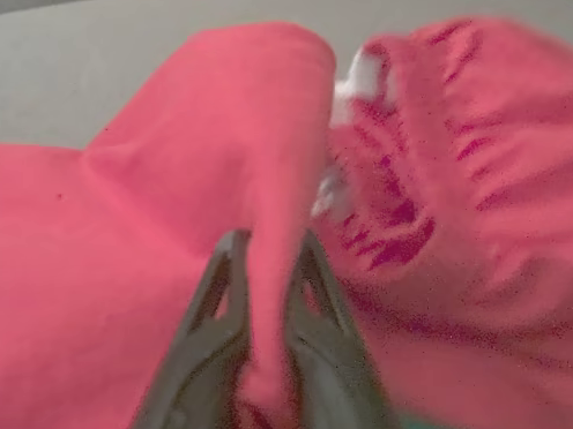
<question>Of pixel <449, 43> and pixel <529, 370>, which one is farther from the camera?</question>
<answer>pixel <449, 43></answer>
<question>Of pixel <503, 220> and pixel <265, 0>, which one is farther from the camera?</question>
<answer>pixel <265, 0></answer>
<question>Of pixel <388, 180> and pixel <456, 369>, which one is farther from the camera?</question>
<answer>pixel <388, 180></answer>
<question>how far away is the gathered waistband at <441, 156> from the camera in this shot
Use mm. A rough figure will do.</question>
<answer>180</answer>
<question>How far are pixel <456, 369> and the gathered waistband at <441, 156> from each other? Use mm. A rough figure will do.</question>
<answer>65</answer>
